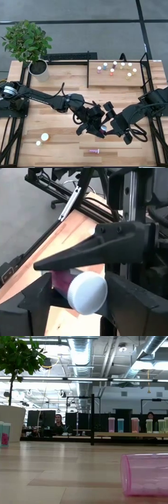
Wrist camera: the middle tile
Figure out the distance from the fingertips to the white cap at (87, 291). No need to be exact. Reply in plain English.
I'd put it at 2 centimeters.

